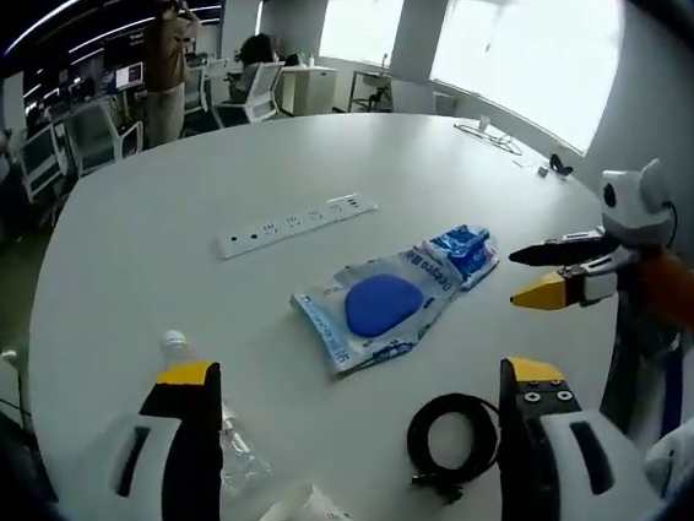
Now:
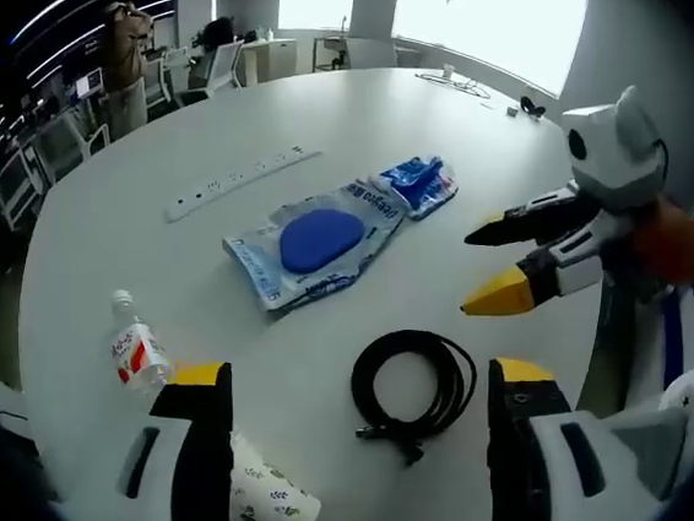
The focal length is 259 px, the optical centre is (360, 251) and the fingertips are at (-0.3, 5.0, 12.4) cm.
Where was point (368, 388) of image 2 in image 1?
[422, 441]
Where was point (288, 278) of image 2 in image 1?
[355, 342]
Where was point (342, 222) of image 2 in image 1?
[403, 290]
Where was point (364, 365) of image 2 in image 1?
[420, 422]
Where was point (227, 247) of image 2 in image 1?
[296, 303]
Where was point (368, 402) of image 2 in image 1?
[421, 454]
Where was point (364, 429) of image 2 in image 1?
[418, 476]
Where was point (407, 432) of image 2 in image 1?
[451, 478]
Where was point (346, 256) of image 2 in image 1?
[406, 323]
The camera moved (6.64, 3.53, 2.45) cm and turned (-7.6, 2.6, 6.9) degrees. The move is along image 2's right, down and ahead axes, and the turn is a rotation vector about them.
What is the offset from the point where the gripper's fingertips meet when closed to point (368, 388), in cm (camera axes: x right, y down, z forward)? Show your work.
Same point in image 1: (422, 441)
Lens distortion: too large to triangulate
Estimated depth ≈ 20.1 cm
Right of the camera ≈ 0.7 cm
Down from the camera ≈ 11.9 cm
From the fingertips = (right, down, depth) - fingertips = (0.7, 11.9, 20.1) - (-0.3, 5.0, 12.4) = (1.0, 6.9, 7.7) cm
Would the fingertips close on that exact spot? no
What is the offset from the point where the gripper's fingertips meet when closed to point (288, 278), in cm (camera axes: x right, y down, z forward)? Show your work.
Same point in image 1: (355, 342)
Lens distortion: small
With the camera's turn undone = (355, 342) rotated by (7.6, -2.6, -6.9) degrees = (352, 306)
Disparity in x = 352 - 288 = 64 px
Pixels from centre = 352 - 360 = -8 px
Depth = (focal length · move right - pixels from centre · move ahead) / disparity = (259 · 6.64 - (-8) · 2.45) / 64 = (1719.76 - (-19.6)) / 64 = 1739.36 / 64 = 27.2 cm
Right of the camera ≈ -7.7 cm
Down from the camera ≈ 2.9 cm
From the fingertips = (right, down, depth) - fingertips = (-7.7, 2.9, 27.2) - (-0.3, 5.0, 12.4) = (-7.4, -2.1, 14.8) cm
Would the fingertips close on that exact spot? no
